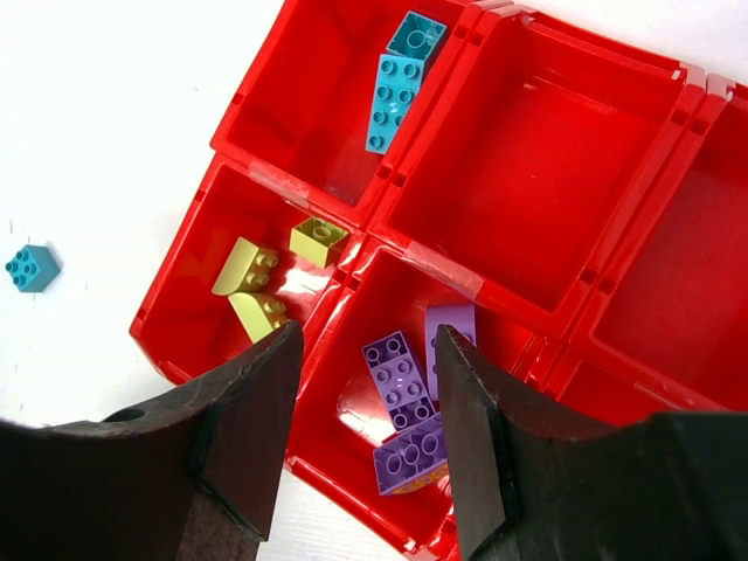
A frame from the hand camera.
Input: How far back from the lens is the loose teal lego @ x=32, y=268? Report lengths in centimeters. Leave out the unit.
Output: 40.9
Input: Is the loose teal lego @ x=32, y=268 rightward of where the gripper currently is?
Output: No.
